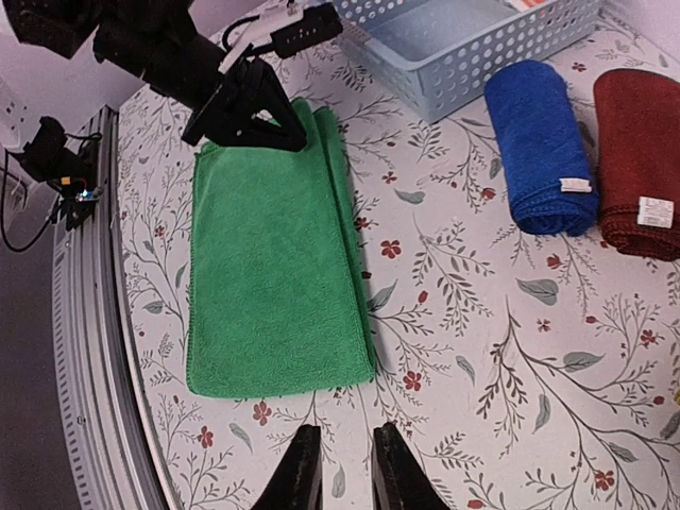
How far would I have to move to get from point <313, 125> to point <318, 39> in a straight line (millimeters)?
123 millimeters

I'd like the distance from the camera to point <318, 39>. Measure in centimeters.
23.2 centimeters

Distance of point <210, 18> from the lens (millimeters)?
579 millimeters

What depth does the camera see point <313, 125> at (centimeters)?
35.2 centimeters

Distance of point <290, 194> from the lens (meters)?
0.327 meters

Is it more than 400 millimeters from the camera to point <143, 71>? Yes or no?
no

